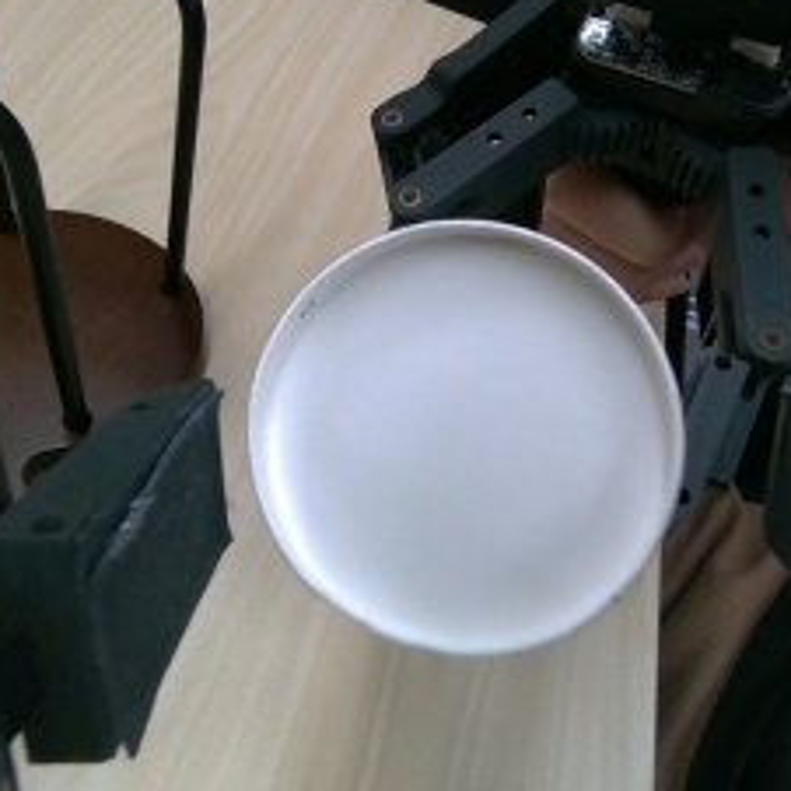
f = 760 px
The white paper cup at 467,435 measures 5.2 cm across.
The estimated depth of the white paper cup at 467,435 from the camera is 9.2 cm.
